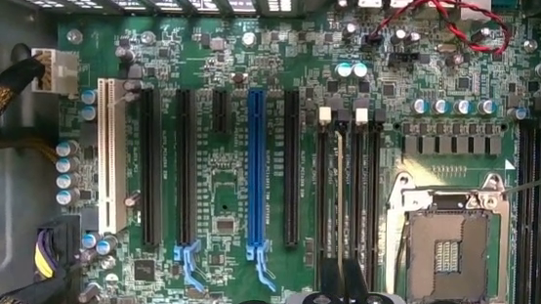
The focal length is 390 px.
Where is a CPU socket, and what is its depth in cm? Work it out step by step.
Position in the image: (450, 253)
Edges: (386, 243), (508, 246)
Apparent size = sqrt((508 - 386)^2 + (246 - 243)^2) = 122 px
True size: about 7.7 cm
Distance = focal length * true size / apparent size = 390 * 7.7 / 122 = 24.6 cm
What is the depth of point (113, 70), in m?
0.22
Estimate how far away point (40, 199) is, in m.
0.22
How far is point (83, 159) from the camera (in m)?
0.22
